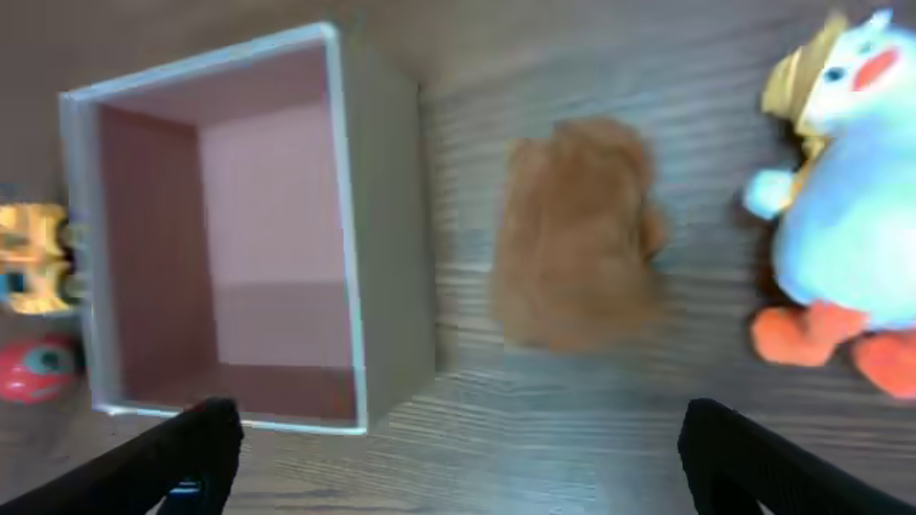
If only the brown plush at pixel (581, 235) can be moved, which way, left or right, should it go in the camera image to line up with the gripper? -> left
If a grasp were aimed at the exact centre of this view, on which side of the white duck plush at pixel (852, 215) would the gripper close, left or right? -> left
